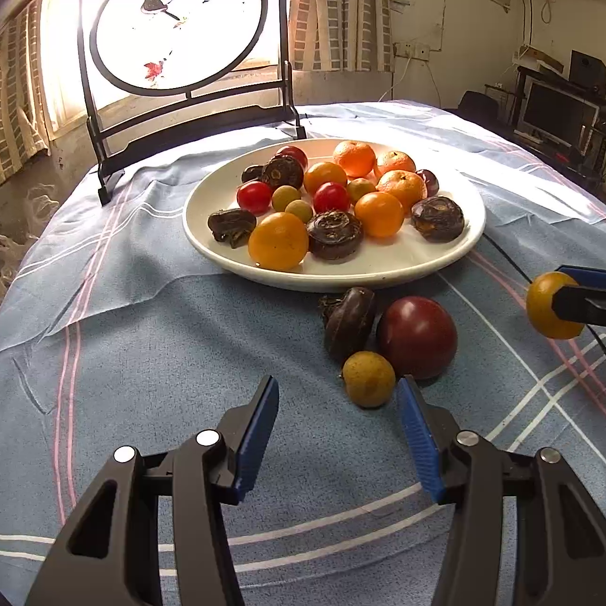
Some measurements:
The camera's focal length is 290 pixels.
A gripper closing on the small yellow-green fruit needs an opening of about 24 millimetres.
